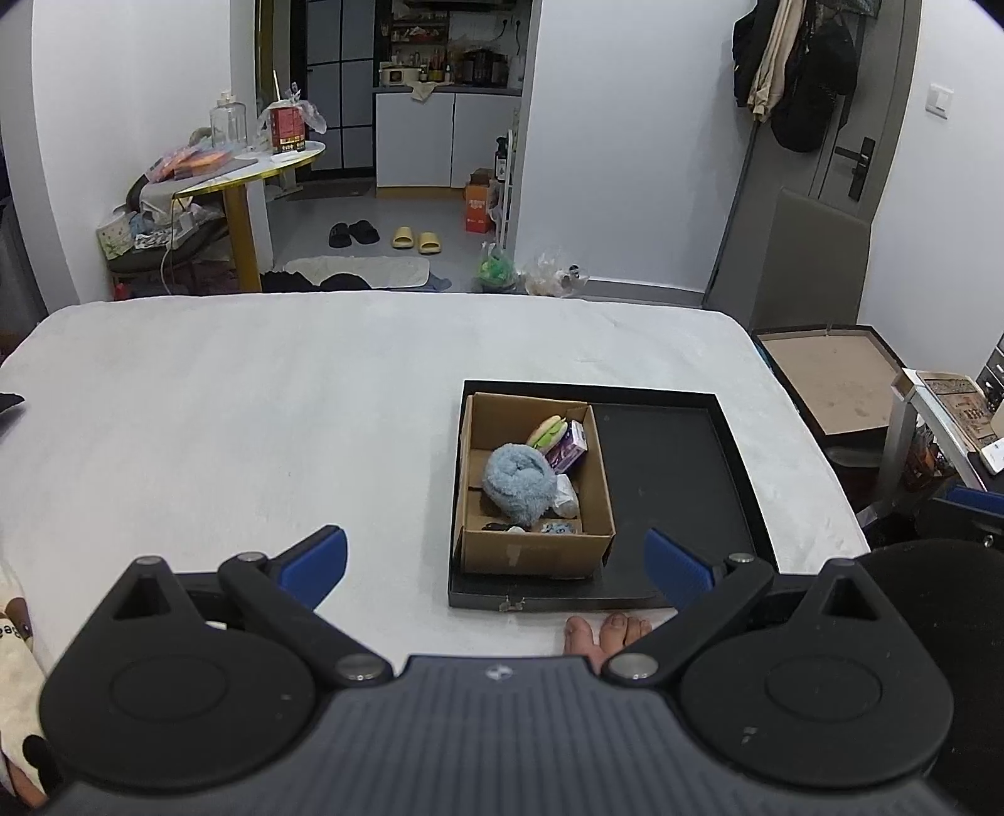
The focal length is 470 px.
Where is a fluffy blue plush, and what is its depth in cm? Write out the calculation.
Position in the image: (521, 483)
Edge pixels: (493, 451), (547, 509)
Size in the image = √((547 − 493)² + (509 − 451)²) = 79 px
Actual size ≈ 8.9 cm
Distance from the camera = focal length × actual size ÷ size in the image = 470 × 8.9 ÷ 79 = 52.9 cm
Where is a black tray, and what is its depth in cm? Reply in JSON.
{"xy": [678, 477], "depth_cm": 61.9}
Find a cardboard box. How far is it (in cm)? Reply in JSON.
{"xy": [496, 420], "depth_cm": 58.6}
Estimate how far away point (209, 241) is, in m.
1.296
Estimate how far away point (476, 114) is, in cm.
234.9
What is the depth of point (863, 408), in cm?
75.8
